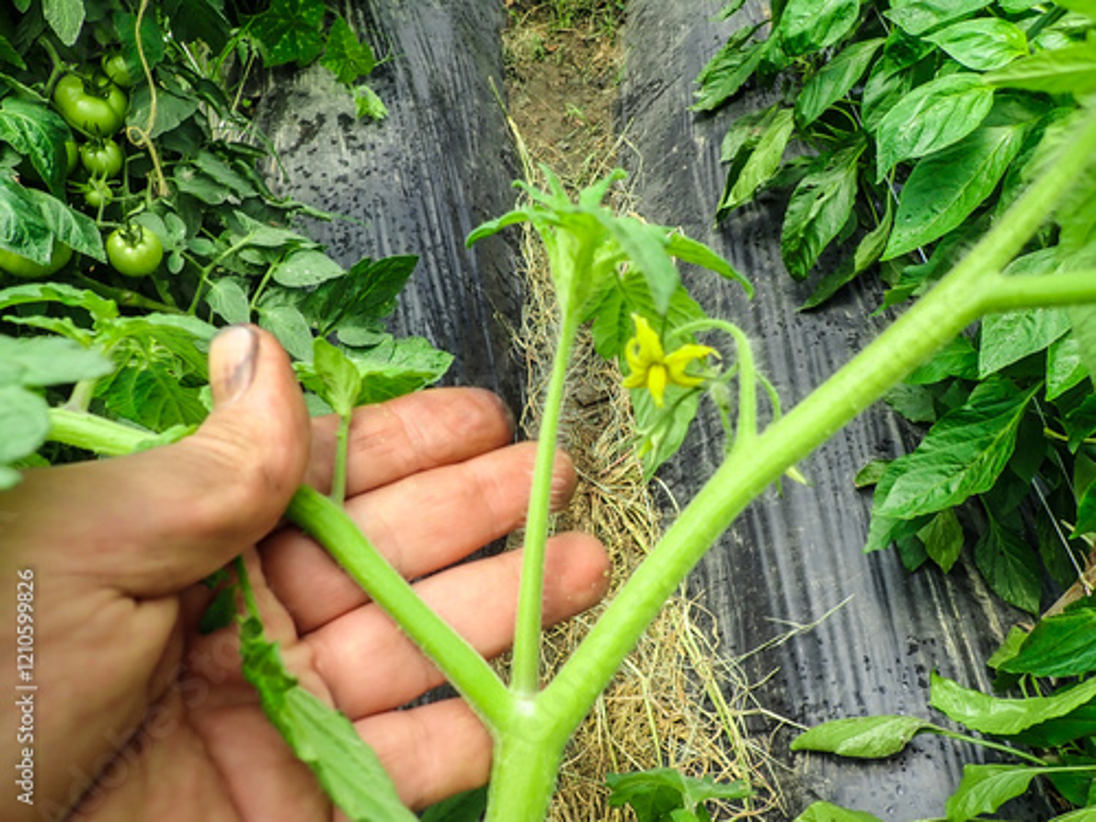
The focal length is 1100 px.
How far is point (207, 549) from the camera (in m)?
0.505
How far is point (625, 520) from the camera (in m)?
0.988
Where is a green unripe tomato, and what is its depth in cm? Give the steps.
Pixel: (90, 106)
Opposite edges: (53, 90), (123, 119)
Span in the image = √((123 − 53)² + (119 − 90)²) = 76 px
Actual span ≈ 5.0 cm
Depth = focal length × actual span ÷ span in the image = 1100 × 5.0 ÷ 76 = 72.4 cm
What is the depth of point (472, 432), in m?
0.676
